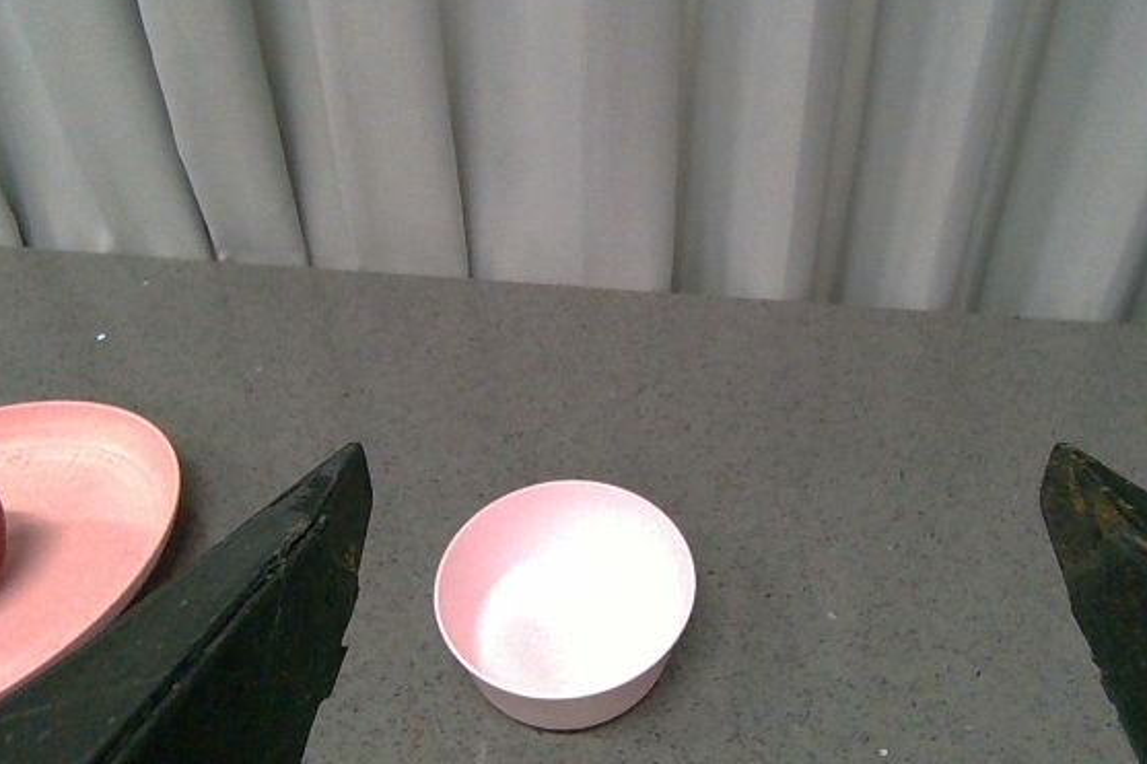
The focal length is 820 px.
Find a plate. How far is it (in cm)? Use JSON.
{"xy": [83, 474], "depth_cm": 50.6}
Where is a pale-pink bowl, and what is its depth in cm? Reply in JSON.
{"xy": [565, 587], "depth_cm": 43.9}
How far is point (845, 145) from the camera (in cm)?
66.3
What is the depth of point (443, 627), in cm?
38.2
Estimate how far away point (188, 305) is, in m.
0.675
